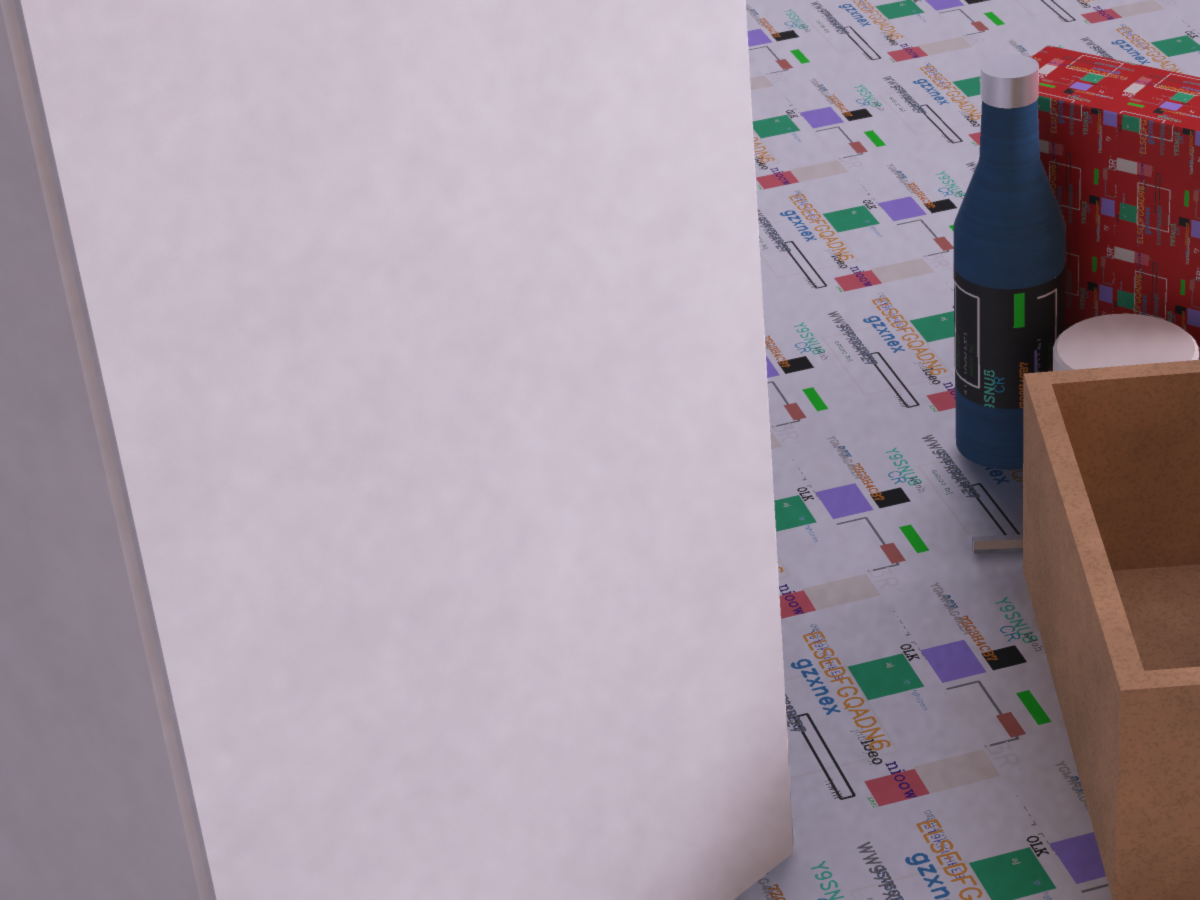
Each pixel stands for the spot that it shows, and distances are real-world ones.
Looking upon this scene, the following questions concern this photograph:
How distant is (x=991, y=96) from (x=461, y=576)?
0.515 m

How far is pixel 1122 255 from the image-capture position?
1.382m

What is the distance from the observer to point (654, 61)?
3.040 feet

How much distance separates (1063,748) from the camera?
1.220 meters

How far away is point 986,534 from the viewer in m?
1.376

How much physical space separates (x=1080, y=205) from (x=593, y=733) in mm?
503

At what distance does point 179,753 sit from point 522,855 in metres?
0.199

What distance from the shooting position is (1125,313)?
1399mm

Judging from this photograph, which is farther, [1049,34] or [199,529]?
[1049,34]

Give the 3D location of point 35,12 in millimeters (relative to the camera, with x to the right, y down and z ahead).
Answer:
(-161, -125, 729)

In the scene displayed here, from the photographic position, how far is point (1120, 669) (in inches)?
42.30

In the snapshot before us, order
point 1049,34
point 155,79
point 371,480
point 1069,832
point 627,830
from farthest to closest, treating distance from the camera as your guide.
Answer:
point 1049,34, point 1069,832, point 627,830, point 371,480, point 155,79

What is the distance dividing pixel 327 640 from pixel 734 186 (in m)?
0.239

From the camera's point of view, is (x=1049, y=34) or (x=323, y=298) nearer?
(x=323, y=298)

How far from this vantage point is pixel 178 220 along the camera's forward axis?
792mm

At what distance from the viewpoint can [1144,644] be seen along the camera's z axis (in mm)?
1278

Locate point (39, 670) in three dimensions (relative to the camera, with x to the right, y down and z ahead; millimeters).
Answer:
(-201, 79, 917)
